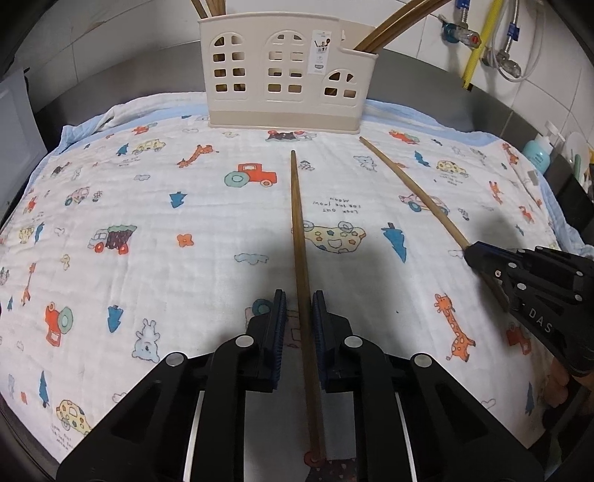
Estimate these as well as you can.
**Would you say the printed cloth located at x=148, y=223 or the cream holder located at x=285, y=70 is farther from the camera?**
I think the cream holder.

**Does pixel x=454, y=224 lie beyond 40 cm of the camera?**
No

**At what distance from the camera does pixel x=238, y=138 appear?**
I'd say 22.9 cm.

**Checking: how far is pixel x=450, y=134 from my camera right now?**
About 32.6 cm.

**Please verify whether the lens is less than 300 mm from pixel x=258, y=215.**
Yes

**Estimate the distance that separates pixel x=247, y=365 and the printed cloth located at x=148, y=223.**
It comes to 14.3 cm.

